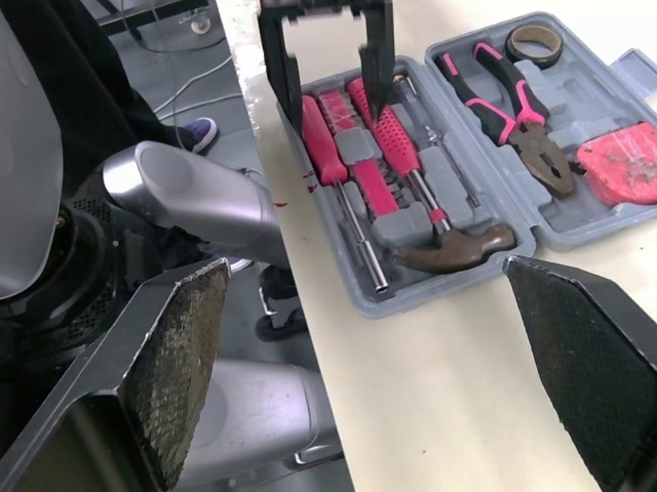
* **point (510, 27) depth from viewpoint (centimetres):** 32.3
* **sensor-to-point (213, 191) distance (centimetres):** 41.8
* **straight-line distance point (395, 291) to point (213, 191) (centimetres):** 25.0
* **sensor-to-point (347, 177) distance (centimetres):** 28.2
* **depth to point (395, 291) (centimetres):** 24.7
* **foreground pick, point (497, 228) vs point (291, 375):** point (497, 228)
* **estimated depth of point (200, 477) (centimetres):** 32.5
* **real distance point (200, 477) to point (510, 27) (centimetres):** 44.7
